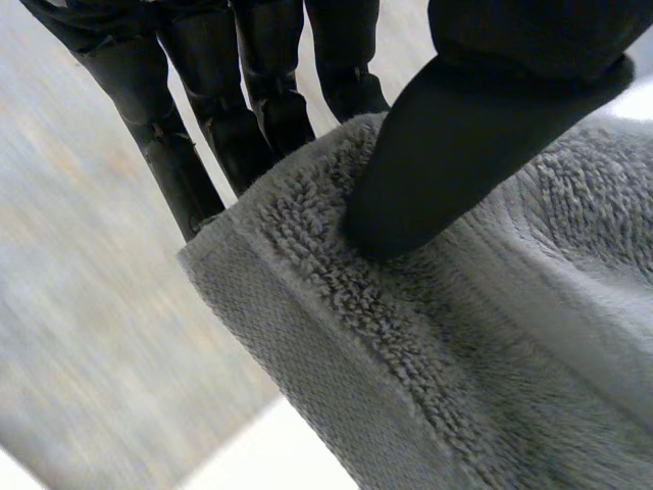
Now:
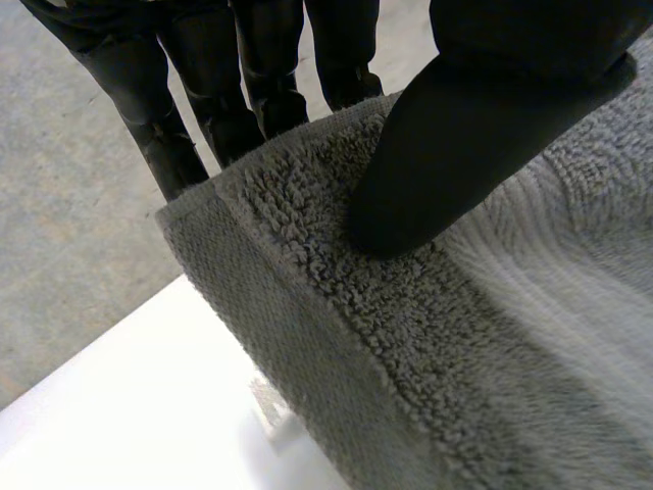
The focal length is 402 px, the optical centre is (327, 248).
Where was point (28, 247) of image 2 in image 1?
[182, 354]
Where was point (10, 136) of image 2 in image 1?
[171, 255]
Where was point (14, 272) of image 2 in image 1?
[171, 378]
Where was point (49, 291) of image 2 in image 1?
[199, 394]
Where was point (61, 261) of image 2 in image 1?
[209, 366]
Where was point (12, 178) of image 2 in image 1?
[172, 292]
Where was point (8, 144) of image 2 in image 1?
[170, 263]
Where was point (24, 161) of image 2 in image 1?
[182, 277]
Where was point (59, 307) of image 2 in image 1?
[207, 410]
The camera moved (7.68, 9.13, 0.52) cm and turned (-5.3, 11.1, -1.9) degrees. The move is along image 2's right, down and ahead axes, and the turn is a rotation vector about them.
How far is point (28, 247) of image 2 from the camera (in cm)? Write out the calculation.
Match in image 1: (182, 354)
Lens distortion: small
Without the rotation = (182, 354) rotated by (5.3, -11.1, 1.9) degrees = (87, 317)
Disparity in y = 317 − 247 = 70 px
Pixels from centre = 317 − 248 = 69 px
Depth = (focal length × move down − pixels from centre × move ahead) / disparity = (402 × 9.13 − 69 × 0.52) / 70 = (3670.26 − 35.88) / 70 = 3634.38 / 70 = 51.9 cm
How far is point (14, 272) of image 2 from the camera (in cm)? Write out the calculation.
Match in image 1: (171, 378)
Lens distortion: small
Without the rotation = (171, 378) rotated by (5.3, -11.1, 1.9) degrees = (74, 342)
Disparity in y = 342 − 272 = 70 px
Pixels from centre = 342 − 248 = 94 px
Depth = (focal length × move down − pixels from centre × move ahead) / disparity = (402 × 9.13 − 94 × 0.52) / 70 = (3670.26 − 48.88) / 70 = 3621.38 / 70 = 51.7 cm
